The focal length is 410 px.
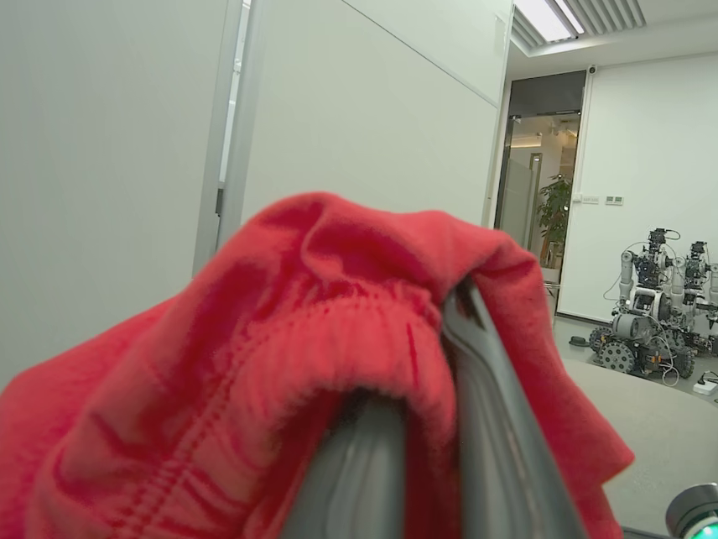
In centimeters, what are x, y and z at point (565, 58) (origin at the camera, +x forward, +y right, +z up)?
(402.5, 222.9, 229.2)

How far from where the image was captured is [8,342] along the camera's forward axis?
2.152ft

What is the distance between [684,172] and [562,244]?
1.331 m

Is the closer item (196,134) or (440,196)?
(196,134)

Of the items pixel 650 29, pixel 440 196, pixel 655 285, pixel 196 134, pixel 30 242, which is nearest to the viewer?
pixel 30 242

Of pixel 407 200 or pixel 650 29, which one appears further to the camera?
pixel 650 29

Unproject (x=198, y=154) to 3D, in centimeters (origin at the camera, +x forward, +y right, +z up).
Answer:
(80.2, -29.7, 21.7)

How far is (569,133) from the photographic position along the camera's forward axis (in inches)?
162.92

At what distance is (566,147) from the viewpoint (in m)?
4.154

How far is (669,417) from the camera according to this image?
2.798 feet

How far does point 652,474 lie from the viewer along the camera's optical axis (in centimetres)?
61.5

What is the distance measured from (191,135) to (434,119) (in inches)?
31.05

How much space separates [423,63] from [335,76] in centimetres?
37.5

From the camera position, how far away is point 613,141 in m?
3.876

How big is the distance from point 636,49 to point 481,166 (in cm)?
355.4

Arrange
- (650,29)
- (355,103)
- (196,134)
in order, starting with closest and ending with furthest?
(196,134), (355,103), (650,29)

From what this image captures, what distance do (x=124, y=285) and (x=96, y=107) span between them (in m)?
0.289

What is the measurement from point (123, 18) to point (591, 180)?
4431 millimetres

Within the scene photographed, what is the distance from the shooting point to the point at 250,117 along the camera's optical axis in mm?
861

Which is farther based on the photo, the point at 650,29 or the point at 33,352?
the point at 650,29

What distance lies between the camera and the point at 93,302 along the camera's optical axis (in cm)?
72.4

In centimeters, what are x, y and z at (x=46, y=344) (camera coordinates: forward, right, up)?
(69.0, -47.4, -11.4)

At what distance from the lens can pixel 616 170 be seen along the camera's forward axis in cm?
383.8
